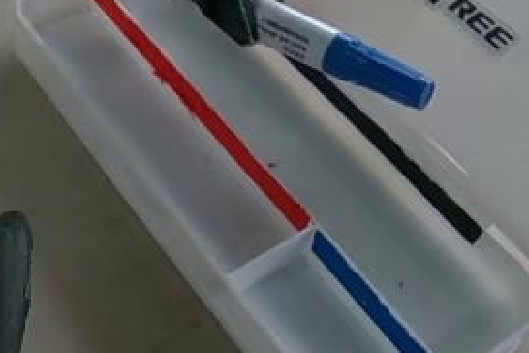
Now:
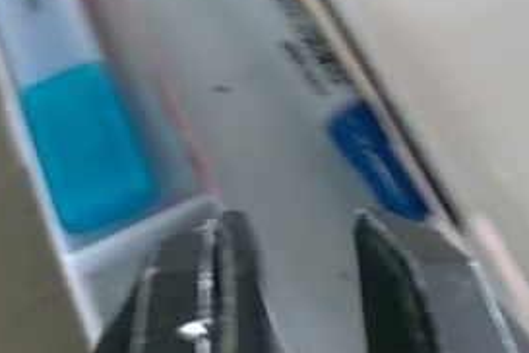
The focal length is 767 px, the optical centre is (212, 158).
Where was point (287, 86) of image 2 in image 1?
[318, 162]
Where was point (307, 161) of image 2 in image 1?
[346, 211]
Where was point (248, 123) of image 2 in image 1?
[297, 188]
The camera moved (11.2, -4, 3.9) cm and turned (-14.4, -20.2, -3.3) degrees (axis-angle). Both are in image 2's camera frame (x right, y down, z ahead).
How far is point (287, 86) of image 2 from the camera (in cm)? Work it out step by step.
In image 1: (318, 162)
Lens distortion: small
Without the rotation = (318, 162) rotated by (14.4, 20.2, 3.3) degrees = (637, -33)
Disparity in x = 637 - 287 = 350 px
Pixels from centre = 637 - 212 = 425 px
Depth = (focal length × move right - pixels from centre × move ahead) / disparity = (767 × 11.2 - 425 × 3.9) / 350 = (8590.4 - 1657.5) / 350 = 6932.9 / 350 = 19.8 cm
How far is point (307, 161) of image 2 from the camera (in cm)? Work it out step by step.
In image 1: (346, 211)
Lens distortion: small
Without the rotation = (346, 211) rotated by (14.4, 20.2, 3.3) degrees = (665, 26)
Disparity in x = 665 - 307 = 358 px
Pixels from centre = 665 - 212 = 453 px
Depth = (focal length × move right - pixels from centre × move ahead) / disparity = (767 × 11.2 - 453 × 3.9) / 358 = (8590.4 - 1766.7) / 358 = 6823.7 / 358 = 19.1 cm
